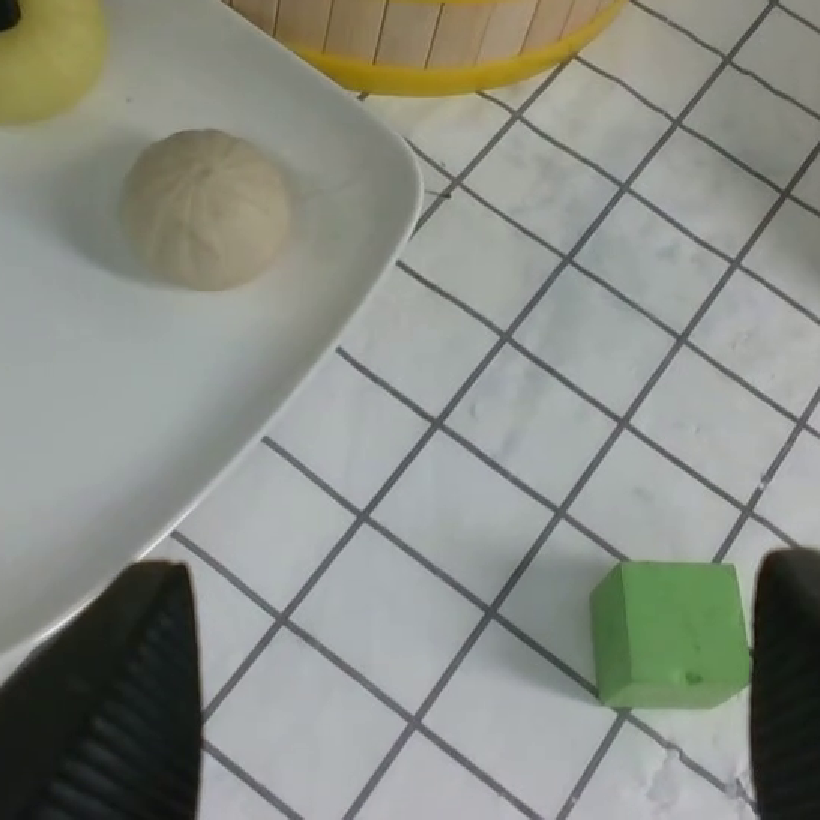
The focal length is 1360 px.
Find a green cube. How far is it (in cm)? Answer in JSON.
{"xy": [666, 604], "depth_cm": 37.9}
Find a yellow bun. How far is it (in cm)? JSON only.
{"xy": [11, 78], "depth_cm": 43.9}
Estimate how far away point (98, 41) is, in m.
0.458
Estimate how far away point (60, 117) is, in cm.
46.0
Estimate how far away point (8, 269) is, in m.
0.430
